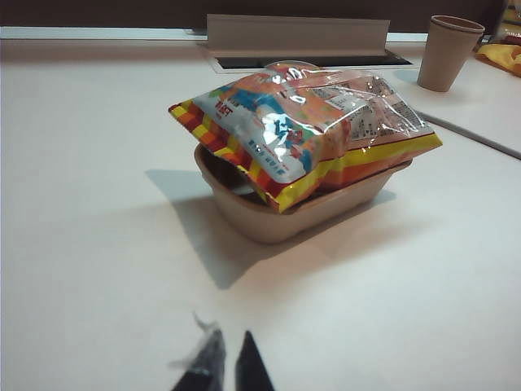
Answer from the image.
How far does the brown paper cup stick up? about 3.9 in
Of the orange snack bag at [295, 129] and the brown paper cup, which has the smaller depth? the orange snack bag
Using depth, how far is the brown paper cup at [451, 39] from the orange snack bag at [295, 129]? about 17.6 in
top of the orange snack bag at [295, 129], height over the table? about 4.4 in
